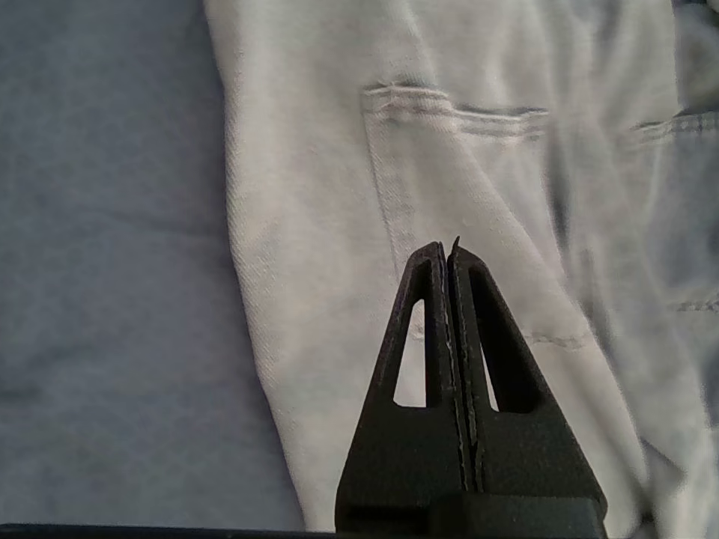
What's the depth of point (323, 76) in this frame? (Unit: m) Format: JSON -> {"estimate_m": 0.189}
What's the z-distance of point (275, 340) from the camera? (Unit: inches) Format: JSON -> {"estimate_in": 7.8}
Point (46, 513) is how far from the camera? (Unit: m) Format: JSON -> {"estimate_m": 0.181}
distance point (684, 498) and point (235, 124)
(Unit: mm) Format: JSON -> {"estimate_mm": 331}
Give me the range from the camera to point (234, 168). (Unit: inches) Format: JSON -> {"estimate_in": 7.4}
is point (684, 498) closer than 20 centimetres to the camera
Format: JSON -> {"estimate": false}
